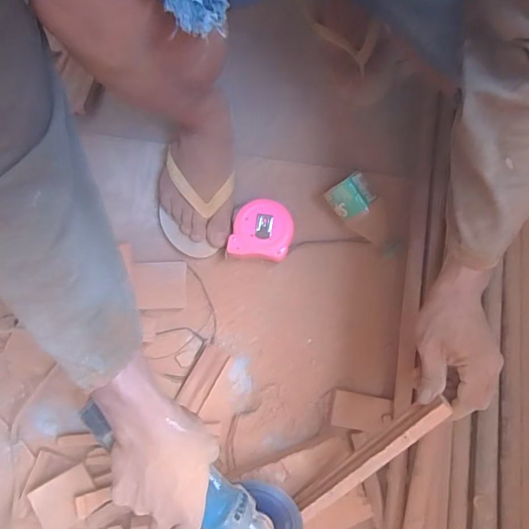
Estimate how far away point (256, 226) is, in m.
0.583
